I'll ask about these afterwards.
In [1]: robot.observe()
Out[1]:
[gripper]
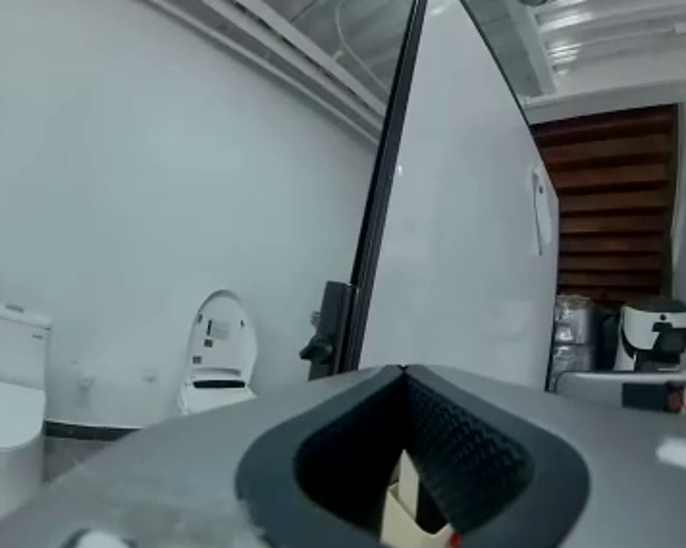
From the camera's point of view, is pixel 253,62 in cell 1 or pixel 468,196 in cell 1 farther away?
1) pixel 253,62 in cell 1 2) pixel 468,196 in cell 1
1)
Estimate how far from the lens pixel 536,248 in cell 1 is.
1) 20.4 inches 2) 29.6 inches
2)
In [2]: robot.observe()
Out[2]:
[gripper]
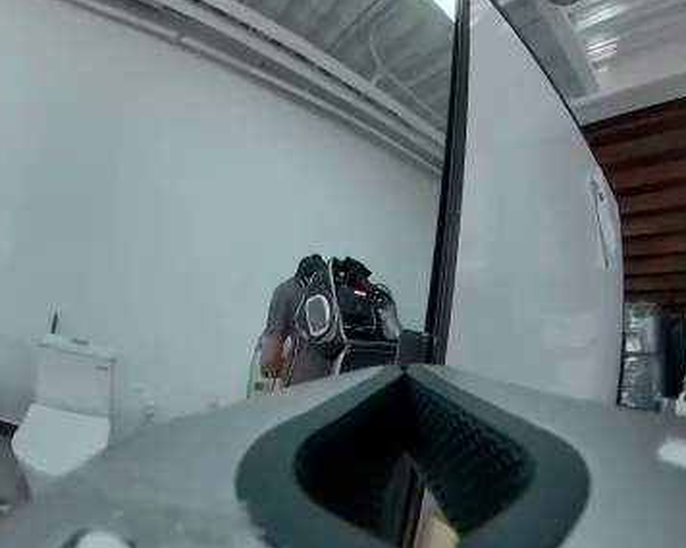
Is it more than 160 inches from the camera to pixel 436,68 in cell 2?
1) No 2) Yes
1)
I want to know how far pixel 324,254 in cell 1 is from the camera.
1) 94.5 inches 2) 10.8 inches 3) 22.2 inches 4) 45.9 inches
1)
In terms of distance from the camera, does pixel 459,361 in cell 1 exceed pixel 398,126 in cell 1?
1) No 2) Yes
2)
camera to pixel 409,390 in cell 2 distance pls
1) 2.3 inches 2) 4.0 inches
2)
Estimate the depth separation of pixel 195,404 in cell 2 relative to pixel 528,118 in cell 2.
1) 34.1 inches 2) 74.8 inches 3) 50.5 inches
3)
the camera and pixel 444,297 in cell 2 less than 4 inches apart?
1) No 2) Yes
1)
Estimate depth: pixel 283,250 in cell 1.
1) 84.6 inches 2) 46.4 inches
1)
